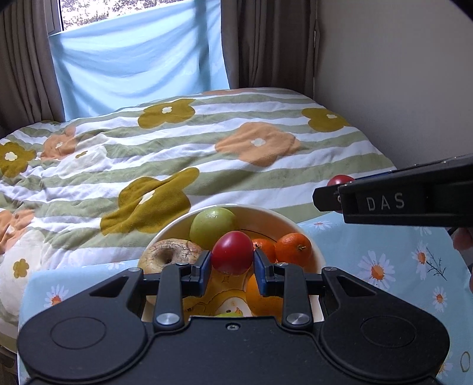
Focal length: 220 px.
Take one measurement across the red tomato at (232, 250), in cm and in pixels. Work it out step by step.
Real size ≈ 3.1 cm
Edge pixels: (232, 231), (232, 274)
Apparent size = 274 - 231 = 43 px
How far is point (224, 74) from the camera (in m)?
1.281
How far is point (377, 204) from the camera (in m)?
0.077
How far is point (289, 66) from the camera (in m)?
1.156
